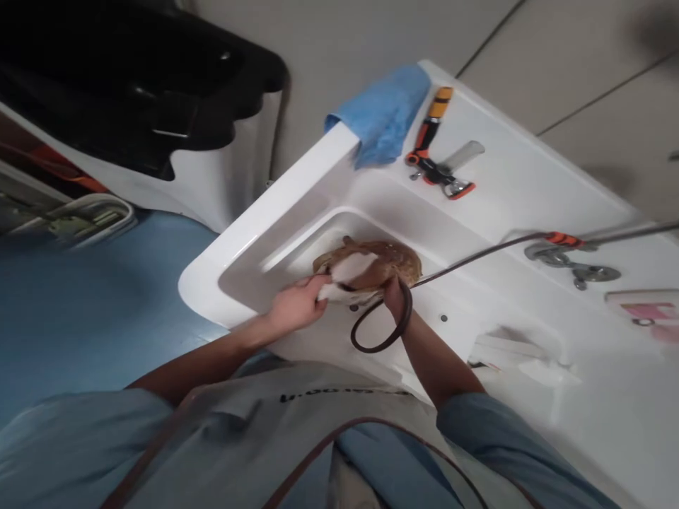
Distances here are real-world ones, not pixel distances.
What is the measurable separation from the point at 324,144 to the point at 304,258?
0.48m

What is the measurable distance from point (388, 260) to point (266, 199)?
0.919ft

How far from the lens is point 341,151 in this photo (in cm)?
38.3

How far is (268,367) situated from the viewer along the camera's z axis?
31.7cm

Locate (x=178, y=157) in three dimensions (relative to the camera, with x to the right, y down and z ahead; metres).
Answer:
(-0.459, -0.365, 0.624)

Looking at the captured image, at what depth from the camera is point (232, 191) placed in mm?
944

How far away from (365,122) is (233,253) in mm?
370

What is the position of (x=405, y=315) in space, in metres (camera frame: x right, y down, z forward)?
(0.128, 0.157, 0.433)

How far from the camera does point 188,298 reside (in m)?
0.36

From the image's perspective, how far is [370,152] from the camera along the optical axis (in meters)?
0.45

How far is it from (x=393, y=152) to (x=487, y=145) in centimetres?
20.3

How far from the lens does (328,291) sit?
39.1 centimetres

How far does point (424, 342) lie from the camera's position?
1.311 ft

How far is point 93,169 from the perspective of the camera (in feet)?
2.90

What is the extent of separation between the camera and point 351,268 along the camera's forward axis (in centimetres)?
39.4

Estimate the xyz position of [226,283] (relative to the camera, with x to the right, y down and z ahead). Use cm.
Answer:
(-30.9, 10.4, 59.4)

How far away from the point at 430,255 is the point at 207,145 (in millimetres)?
808

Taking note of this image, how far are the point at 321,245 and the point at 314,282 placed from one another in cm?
46.0
